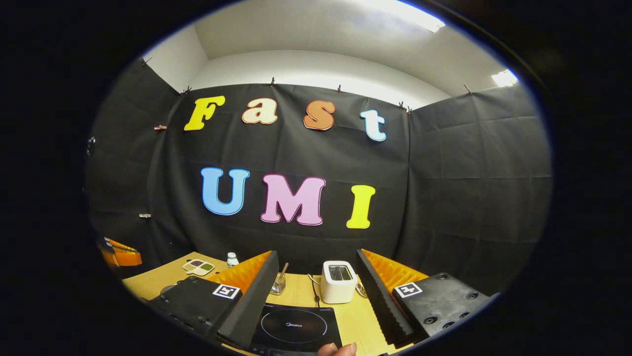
If I drew a straight line from point 212,163 to point 384,247, how long would it be? Report lengths in mm.

about 1341 millimetres

Check whether the distance from the camera to point 384,247 is below 450 millimetres.

no

Compared to point 212,163, how much farther from the lens is point 396,226? Report lengths in mm.

about 135 millimetres

Looking at this photo, what's the depth of point 394,153? Report lengths in mm.

about 1054 millimetres

For the log: distance between point 339,100 and point 250,190? Report lengths in mm.

about 983 millimetres

